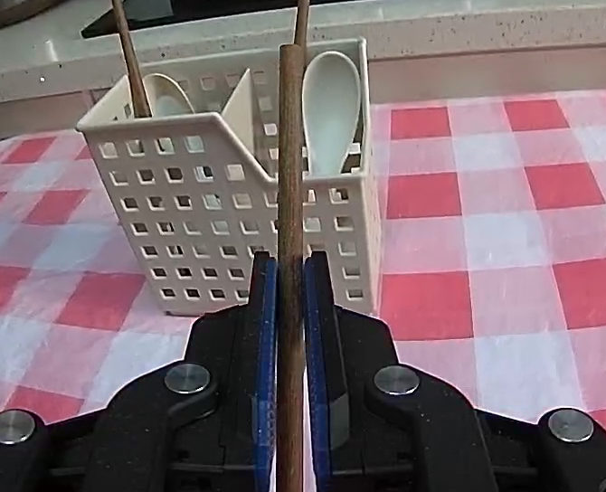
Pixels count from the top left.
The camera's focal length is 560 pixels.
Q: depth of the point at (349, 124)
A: about 31.1 centimeters
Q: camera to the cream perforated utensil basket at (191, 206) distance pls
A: about 29.7 centimeters
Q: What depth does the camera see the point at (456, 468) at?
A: about 6.8 centimeters
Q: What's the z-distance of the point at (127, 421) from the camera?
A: about 7.5 centimeters
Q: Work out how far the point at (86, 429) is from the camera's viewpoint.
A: about 8.0 centimeters
